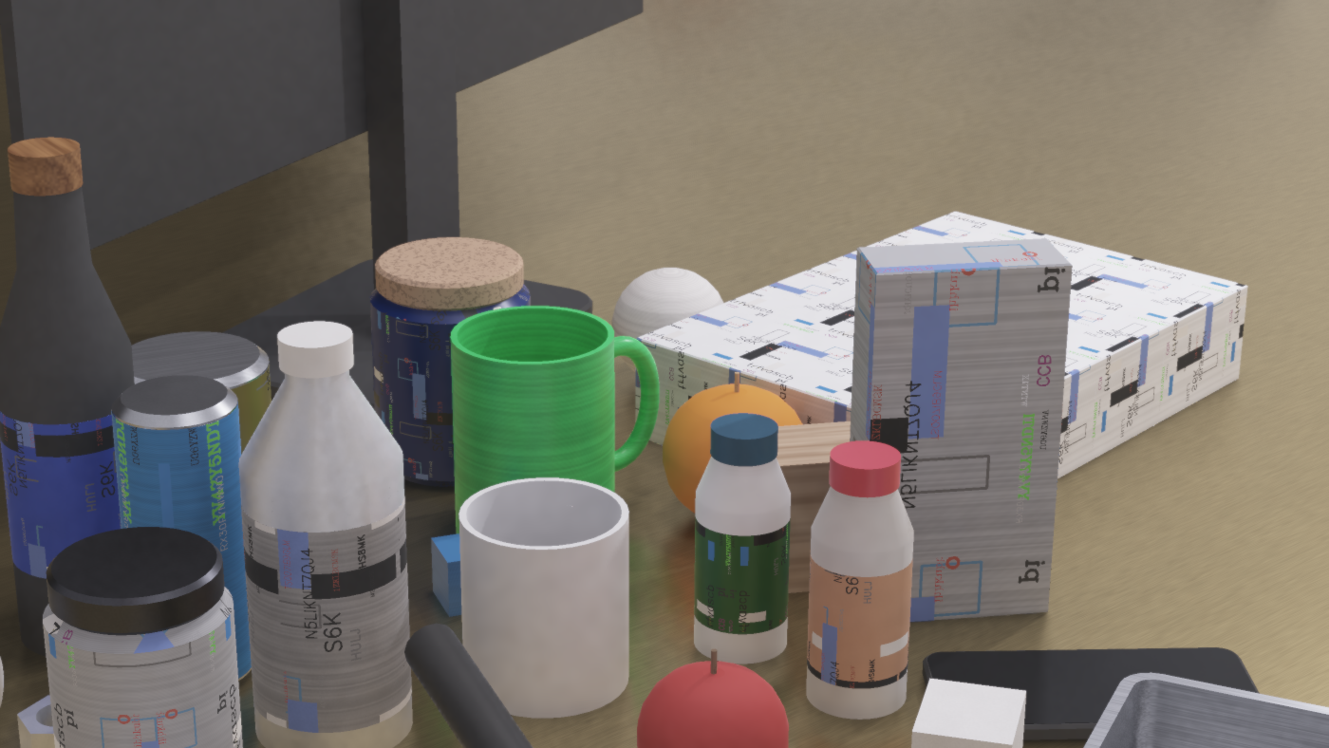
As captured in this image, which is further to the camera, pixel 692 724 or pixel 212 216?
pixel 212 216

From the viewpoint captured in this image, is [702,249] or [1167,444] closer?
[1167,444]

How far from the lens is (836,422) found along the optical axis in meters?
1.204

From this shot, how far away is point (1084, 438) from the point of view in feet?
4.316

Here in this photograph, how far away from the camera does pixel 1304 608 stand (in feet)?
3.834

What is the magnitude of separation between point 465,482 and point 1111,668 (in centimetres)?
32.5

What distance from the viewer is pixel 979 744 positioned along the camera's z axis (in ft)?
3.096

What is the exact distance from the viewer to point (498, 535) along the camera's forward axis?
1106 mm

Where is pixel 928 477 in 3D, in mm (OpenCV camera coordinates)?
(120, 47, 1126)

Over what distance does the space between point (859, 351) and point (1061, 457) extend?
0.221 meters

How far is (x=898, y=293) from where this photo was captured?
3.576ft

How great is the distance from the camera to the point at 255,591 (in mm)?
1017

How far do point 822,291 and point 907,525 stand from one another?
368 millimetres

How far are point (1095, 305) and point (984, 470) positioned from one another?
0.284 meters

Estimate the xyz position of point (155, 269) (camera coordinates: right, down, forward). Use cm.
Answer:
(-33.1, -6.8, 160.7)

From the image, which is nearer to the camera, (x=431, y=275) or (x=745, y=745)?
(x=745, y=745)

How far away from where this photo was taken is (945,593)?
1.150 meters
